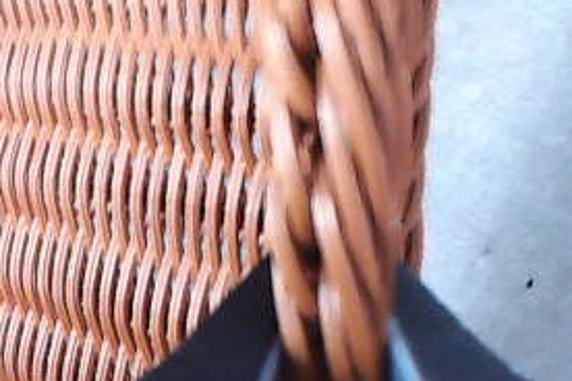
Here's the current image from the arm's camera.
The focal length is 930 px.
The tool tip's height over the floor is 28.7 cm.
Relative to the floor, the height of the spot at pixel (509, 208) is 0.0 cm.
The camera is 41.0 cm above the floor.
